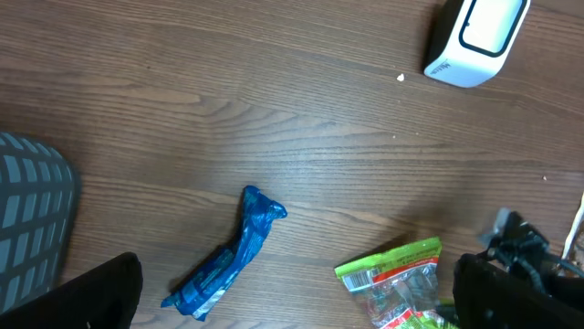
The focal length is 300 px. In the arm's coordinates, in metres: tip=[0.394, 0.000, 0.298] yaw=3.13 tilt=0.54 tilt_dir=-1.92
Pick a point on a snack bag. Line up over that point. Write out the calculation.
Snack bag: at (390, 280)
Going straight down, the gripper lands at: (249, 203)
Offset right in the picture ≈ 0.196 m
Offset up in the picture ≈ -0.109 m
Picture right, in the arm's axes = (cos(yaw), sin(yaw)) = (cos(3.13), sin(3.13)) = (-1.000, 0.012)
Picture up, in the arm's axes = (-sin(yaw), cos(yaw)) = (-0.012, -1.000)
Move = offset right × picture right + offset up × picture up = 0.196 × (-1.000, 0.012) + (-0.109) × (-0.012, -1.000) = (-0.195, 0.111) m
New position = tip + move = (0.394, 0.000) + (-0.195, 0.111) = (0.199, 0.111) m
Distance to move = √((-0.195)² + 0.111²) = 0.224 m
Lined up to begin with (within 0.02 m)? 0.224 ≥ 0.02, so no
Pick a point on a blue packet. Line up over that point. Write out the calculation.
Blue packet: at (195, 297)
Going straight down, the gripper lands at: (249, 203)
Offset right in the picture ≈ -0.061 m
Offset up in the picture ≈ -0.109 m
Picture right, in the arm's axes = (cos(yaw), sin(yaw)) = (cos(3.13), sin(3.13)) = (-1.000, 0.012)
Picture up, in the arm's axes = (-sin(yaw), cos(yaw)) = (-0.012, -1.000)
Move = offset right × picture right + offset up × picture up = -0.061 × (-1.000, 0.012) + (-0.109) × (-0.012, -1.000) = (0.062, 0.108) m
New position = tip + move = (0.394, 0.000) + (0.062, 0.108) = (0.456, 0.108) m
Distance to move = √(0.062² + 0.108²) = 0.125 m
Lined up to begin with (within 0.02 m)? 0.125 ≥ 0.02, so no
